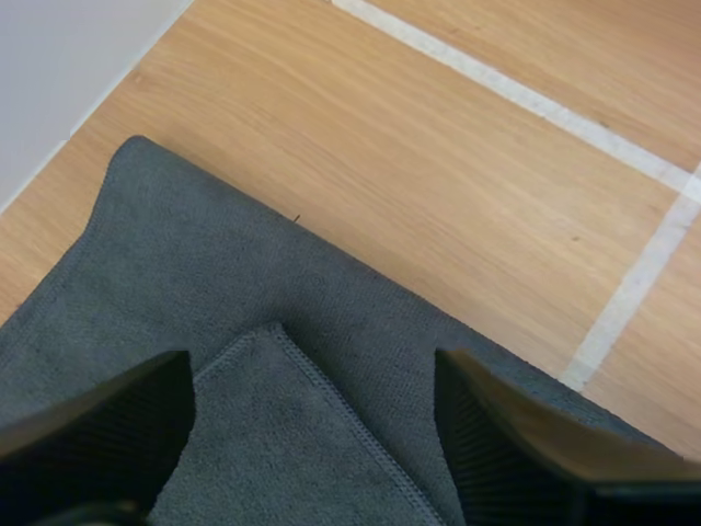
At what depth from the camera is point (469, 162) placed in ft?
0.732

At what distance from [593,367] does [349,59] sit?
206 millimetres

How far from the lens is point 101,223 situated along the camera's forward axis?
0.748 ft

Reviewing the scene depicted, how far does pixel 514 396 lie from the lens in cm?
8.3

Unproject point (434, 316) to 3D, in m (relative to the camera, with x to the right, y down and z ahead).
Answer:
(0.036, 0.027, 0.203)

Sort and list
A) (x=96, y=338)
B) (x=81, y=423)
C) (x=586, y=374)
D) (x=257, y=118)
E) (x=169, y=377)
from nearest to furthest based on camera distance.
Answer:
1. (x=81, y=423)
2. (x=169, y=377)
3. (x=586, y=374)
4. (x=96, y=338)
5. (x=257, y=118)

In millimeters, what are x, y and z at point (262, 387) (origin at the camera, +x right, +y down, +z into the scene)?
(-45, 61, 202)

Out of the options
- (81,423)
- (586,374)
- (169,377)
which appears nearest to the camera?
(81,423)

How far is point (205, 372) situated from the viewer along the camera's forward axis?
0.206m

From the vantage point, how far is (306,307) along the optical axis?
0.687ft

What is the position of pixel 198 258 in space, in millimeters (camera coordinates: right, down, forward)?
(-82, -1, 221)

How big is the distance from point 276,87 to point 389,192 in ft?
0.303

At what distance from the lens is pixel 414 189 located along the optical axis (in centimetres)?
22.3

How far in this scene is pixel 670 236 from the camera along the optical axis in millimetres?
204

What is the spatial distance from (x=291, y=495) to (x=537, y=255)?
16.1 centimetres

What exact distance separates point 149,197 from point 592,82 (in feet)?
0.803

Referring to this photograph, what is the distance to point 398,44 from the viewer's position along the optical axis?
0.797ft

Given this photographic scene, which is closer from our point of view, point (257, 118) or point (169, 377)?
point (169, 377)

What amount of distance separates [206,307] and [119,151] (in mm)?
95

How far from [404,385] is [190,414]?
0.355 feet

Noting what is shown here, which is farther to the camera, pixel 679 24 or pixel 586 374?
pixel 679 24

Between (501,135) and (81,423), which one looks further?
(501,135)

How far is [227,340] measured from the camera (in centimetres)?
21.0
